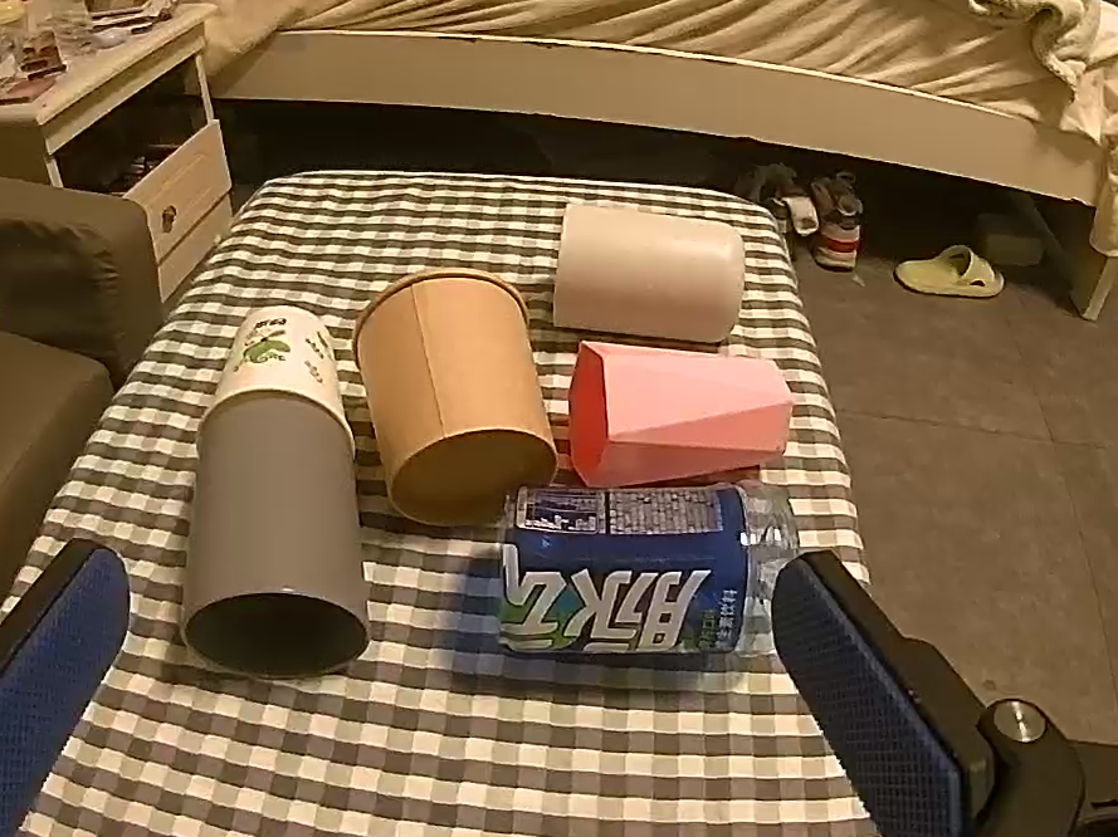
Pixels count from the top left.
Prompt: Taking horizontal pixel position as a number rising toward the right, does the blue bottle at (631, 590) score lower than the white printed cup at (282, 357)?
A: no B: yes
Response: A: no

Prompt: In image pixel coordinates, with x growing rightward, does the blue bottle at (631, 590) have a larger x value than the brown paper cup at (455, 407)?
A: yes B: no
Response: A: yes

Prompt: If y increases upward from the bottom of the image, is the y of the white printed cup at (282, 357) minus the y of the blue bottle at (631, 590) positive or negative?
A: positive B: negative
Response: A: positive

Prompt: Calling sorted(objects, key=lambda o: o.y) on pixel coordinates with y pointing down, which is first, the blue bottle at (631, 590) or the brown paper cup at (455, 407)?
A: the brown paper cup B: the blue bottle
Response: A: the brown paper cup

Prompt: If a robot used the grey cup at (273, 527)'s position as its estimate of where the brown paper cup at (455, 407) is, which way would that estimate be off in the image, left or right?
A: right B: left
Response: B: left

